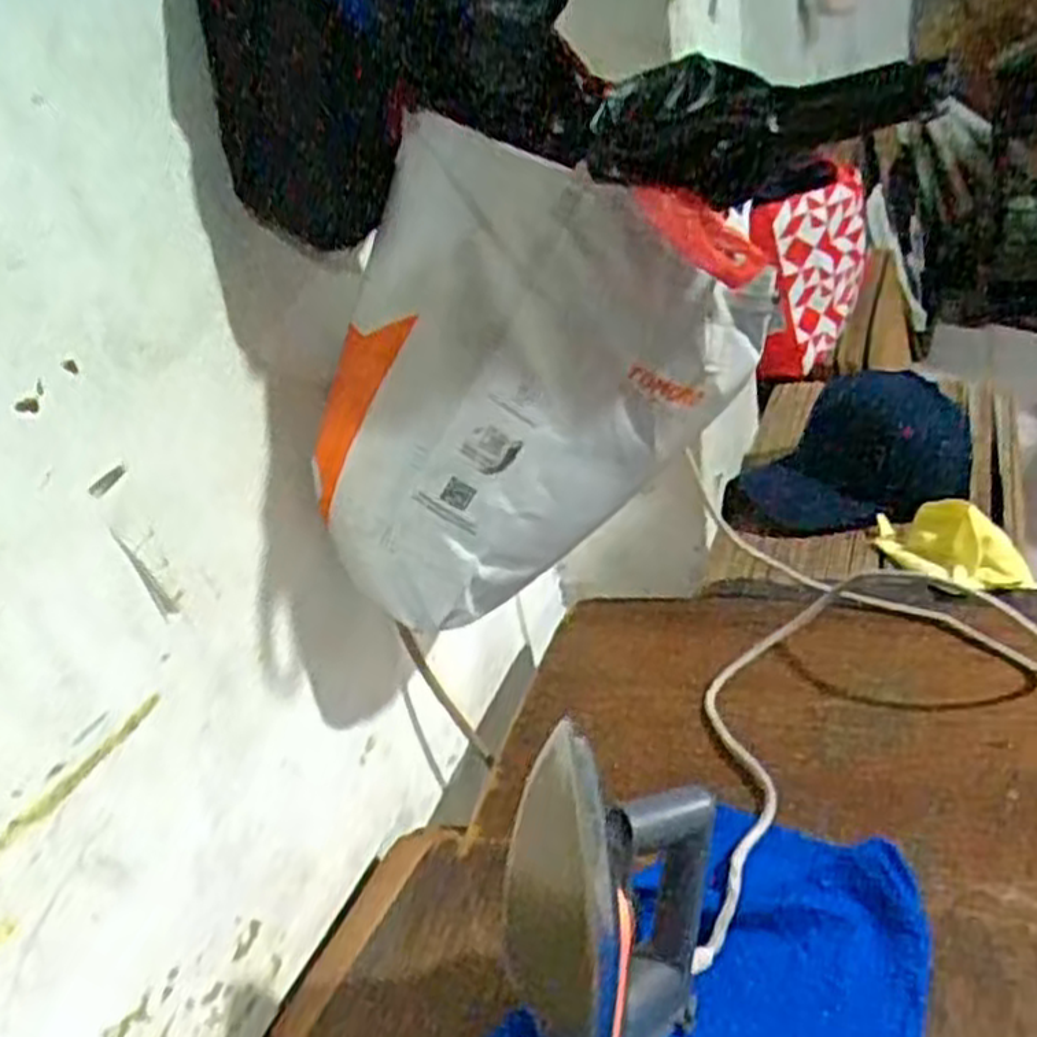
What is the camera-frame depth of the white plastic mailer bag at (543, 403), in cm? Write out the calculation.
Edges: (607, 184), (429, 632)
Real size across the line of sight ~ 29.0 cm
Apparent size = sqrt((607 - 429)**2 + (632 - 184)**2) = 482 px
Focal length ~ 1000 px
Depth = focal length * real size / apparent size = 1000 * 29.0 / 482 = 60.2 cm
